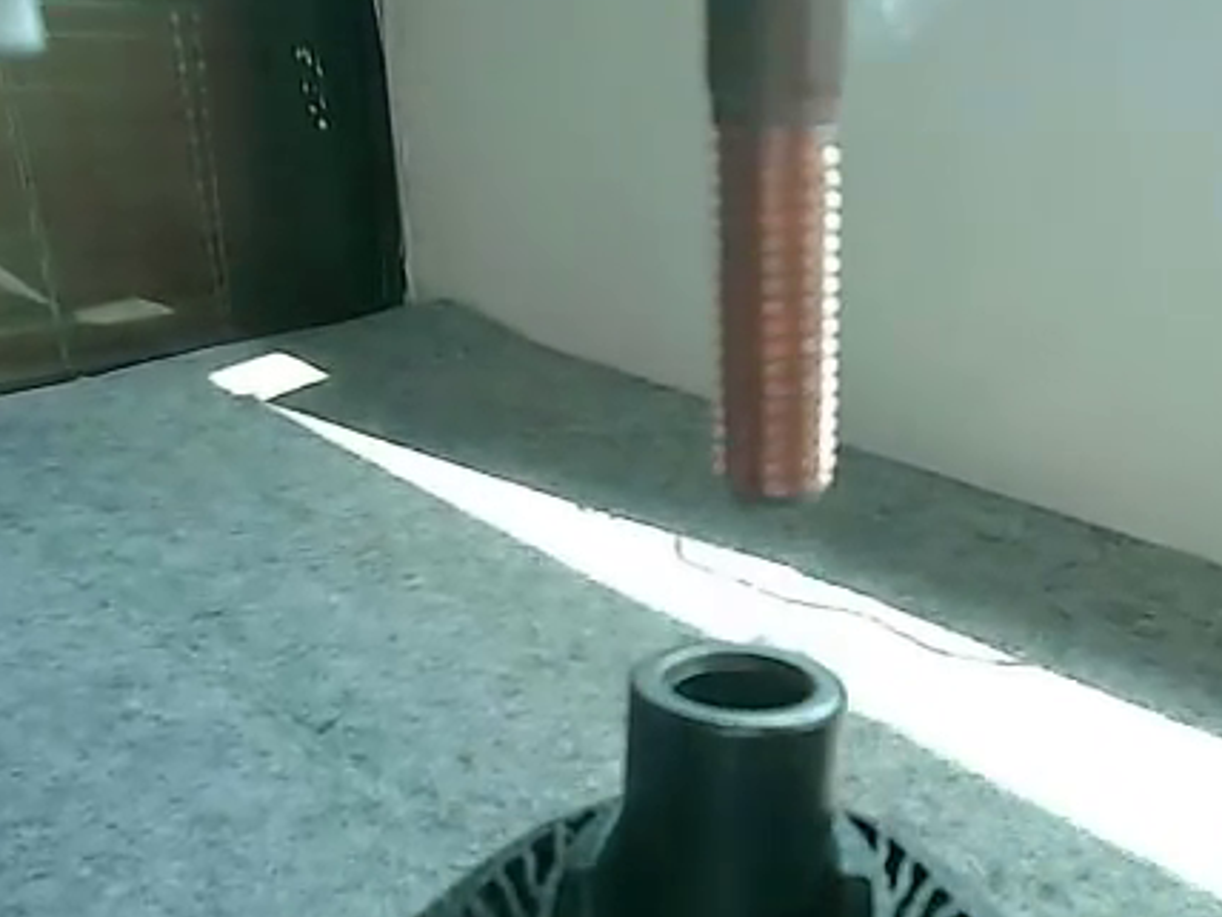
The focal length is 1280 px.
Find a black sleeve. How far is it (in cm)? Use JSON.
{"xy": [732, 835], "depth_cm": 10.8}
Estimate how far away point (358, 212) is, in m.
0.766
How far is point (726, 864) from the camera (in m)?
0.109
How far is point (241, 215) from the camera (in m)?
0.727
